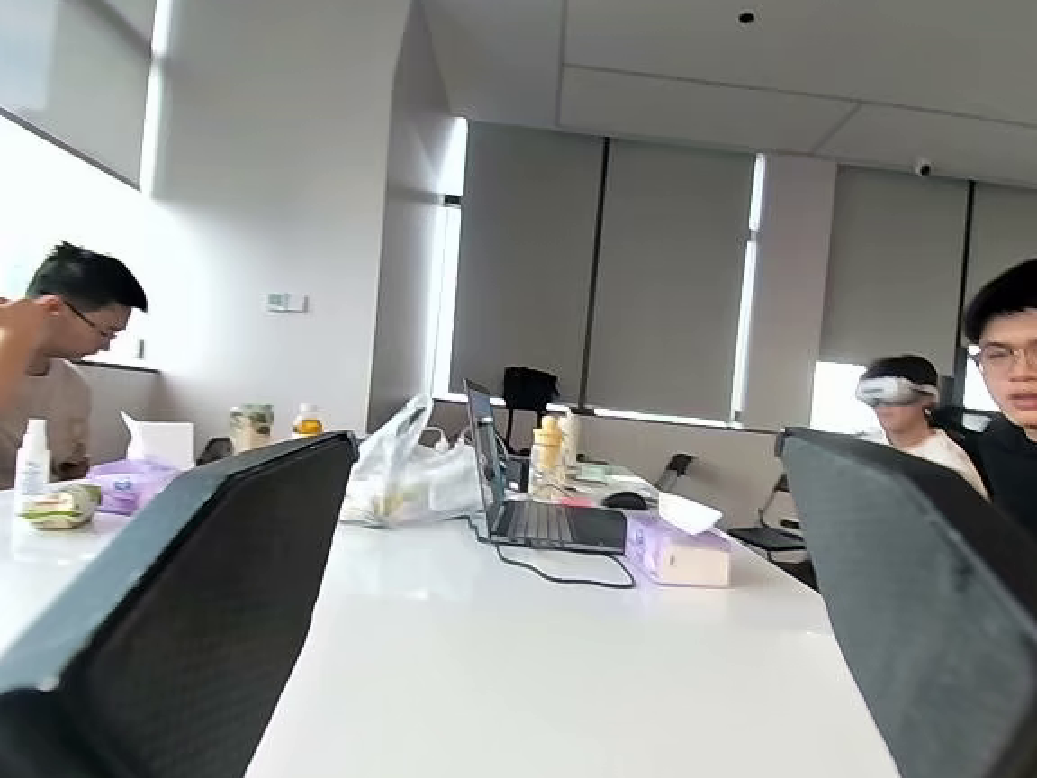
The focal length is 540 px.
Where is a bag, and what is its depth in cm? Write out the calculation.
Pixel: (405, 481)
Edges: (397, 414), (413, 521)
Size in pixels = √((413 - 397)² + (521 - 414)²) = 108 px
Physical size ≈ 17.2 cm
Depth = focal length × physical size / size in pixels = 540 × 17.2 / 108 = 86.0 cm
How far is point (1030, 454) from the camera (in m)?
0.858
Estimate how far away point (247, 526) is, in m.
0.071
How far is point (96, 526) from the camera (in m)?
0.708
